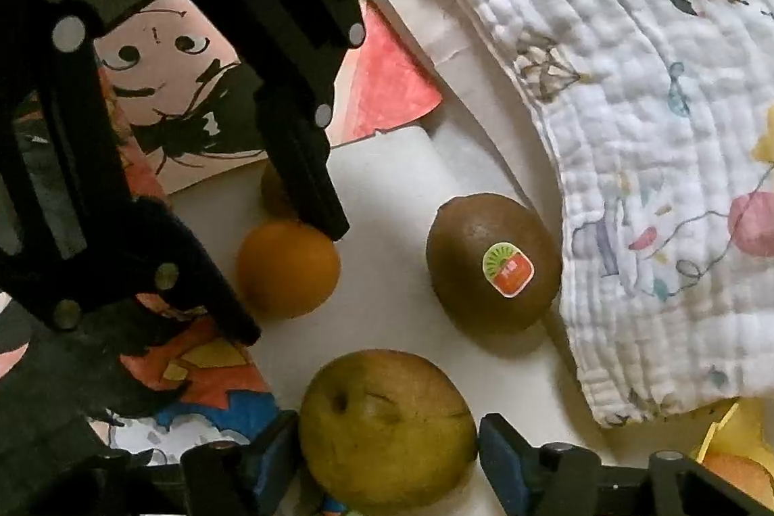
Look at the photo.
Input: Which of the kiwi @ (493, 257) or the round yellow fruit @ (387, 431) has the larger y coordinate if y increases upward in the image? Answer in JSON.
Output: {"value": "the kiwi"}
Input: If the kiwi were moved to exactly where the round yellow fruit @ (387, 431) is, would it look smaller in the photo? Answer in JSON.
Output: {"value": "no"}
